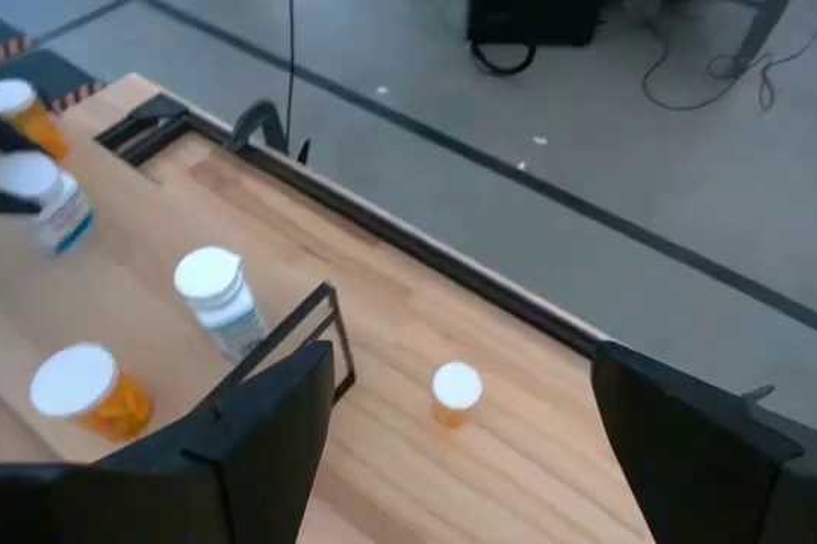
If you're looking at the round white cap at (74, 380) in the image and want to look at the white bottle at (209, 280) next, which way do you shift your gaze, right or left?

right

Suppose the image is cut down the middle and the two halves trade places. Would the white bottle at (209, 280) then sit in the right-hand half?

yes

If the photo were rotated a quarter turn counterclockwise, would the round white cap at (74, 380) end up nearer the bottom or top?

bottom

